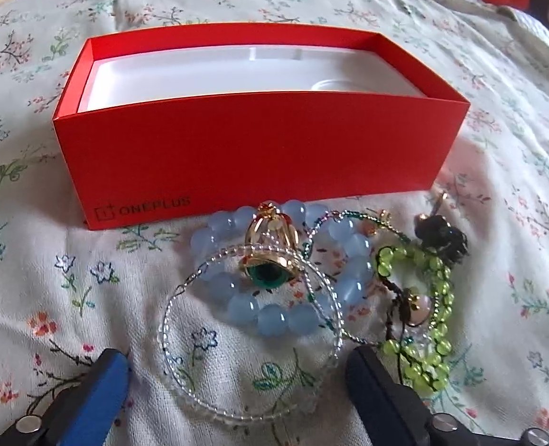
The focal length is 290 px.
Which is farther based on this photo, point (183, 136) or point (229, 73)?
point (229, 73)

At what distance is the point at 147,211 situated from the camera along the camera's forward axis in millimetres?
135

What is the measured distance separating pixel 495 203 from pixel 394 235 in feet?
0.254

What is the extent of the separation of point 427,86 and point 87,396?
20.2cm

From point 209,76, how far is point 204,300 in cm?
11.1

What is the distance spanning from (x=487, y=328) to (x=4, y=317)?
199 mm

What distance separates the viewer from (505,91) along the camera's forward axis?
301 millimetres

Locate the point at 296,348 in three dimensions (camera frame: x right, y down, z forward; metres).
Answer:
(0.008, 0.043, 0.115)

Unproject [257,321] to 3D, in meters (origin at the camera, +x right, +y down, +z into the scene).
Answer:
(-0.006, 0.035, 0.119)

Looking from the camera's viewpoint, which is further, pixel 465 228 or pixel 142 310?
pixel 465 228

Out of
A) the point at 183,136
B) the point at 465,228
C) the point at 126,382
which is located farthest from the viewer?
the point at 465,228

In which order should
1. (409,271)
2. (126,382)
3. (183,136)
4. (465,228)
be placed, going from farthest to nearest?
(465,228), (409,271), (183,136), (126,382)

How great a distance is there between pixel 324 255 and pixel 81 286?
0.315 ft

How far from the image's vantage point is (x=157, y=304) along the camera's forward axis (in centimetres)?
11.5

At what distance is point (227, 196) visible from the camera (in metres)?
0.143

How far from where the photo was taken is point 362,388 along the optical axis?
9.5cm

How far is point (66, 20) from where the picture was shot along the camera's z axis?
25.9 centimetres

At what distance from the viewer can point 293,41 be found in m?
0.187

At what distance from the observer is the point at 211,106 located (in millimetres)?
111

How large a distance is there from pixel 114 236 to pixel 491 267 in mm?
176

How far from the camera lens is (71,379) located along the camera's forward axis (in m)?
0.090

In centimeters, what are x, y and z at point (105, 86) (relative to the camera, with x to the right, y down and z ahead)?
(-8.0, -6.9, 14.6)

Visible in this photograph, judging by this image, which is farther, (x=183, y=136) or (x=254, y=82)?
(x=254, y=82)
